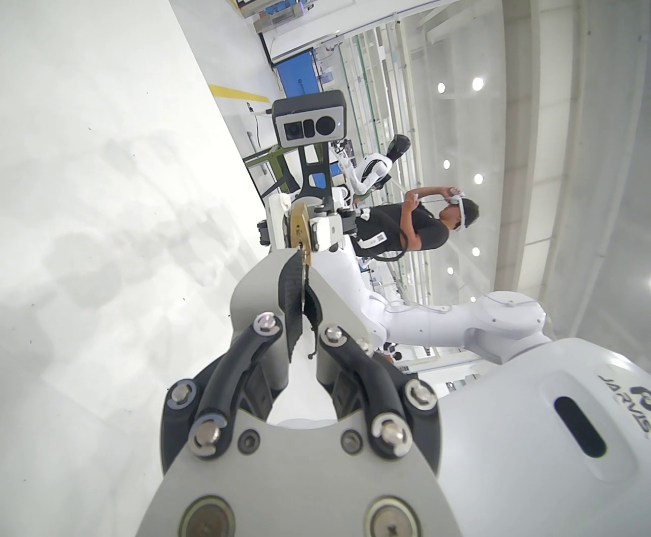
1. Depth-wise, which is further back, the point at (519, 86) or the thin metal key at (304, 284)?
the point at (519, 86)
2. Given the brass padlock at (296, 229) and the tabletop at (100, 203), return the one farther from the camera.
the tabletop
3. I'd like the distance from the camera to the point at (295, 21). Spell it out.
four hundred fifteen centimetres
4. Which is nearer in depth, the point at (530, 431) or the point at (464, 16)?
the point at (530, 431)
